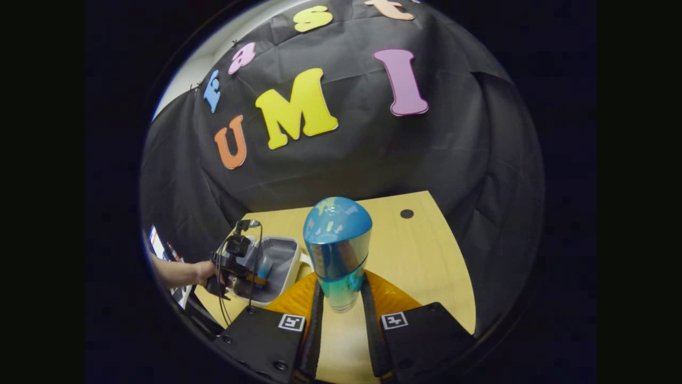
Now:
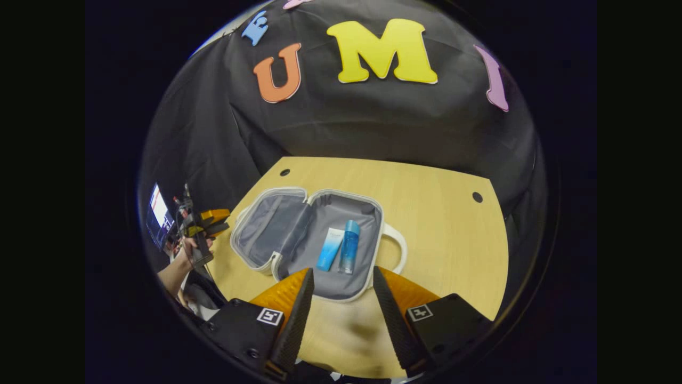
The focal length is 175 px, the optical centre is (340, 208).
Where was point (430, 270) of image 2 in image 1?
hidden
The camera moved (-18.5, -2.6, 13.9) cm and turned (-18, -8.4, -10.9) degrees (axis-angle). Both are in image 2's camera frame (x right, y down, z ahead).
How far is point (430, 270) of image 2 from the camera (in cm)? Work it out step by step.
Same point in image 1: hidden, so can't triangulate
Depth ≈ 34.6 cm
